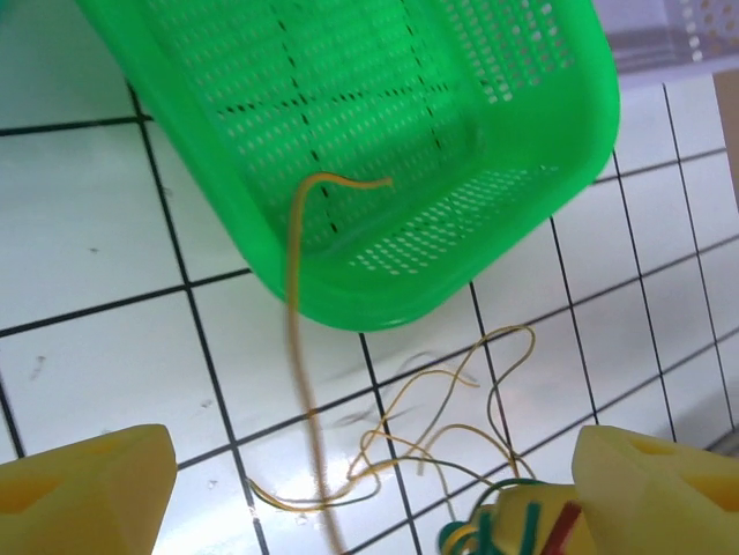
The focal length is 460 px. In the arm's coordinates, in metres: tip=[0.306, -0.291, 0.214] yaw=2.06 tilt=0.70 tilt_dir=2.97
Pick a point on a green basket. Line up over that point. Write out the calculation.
Green basket: at (381, 116)
Spot straight below the gripper: (218, 360)
Error right in the image ≈ 0.106 m
Error up in the image ≈ 0.168 m
Image right, in the arm's axes = (cos(yaw), sin(yaw)) = (cos(2.06), sin(2.06)) = (-0.470, 0.883)
Image up, in the arm's axes = (-sin(yaw), cos(yaw)) = (-0.883, -0.470)
Move = error right × image right + error up × image up = 0.106 × (-0.470, 0.883) + 0.168 × (-0.883, -0.470) = (-0.198, 0.015) m
Goal = tip + move = (0.306, -0.291) + (-0.198, 0.015) = (0.108, -0.276) m
Distance to move = √((-0.198)² + 0.015²) = 0.199 m
Lined up before moving (within 0.02 m)? 0.199 ≥ 0.02, so no
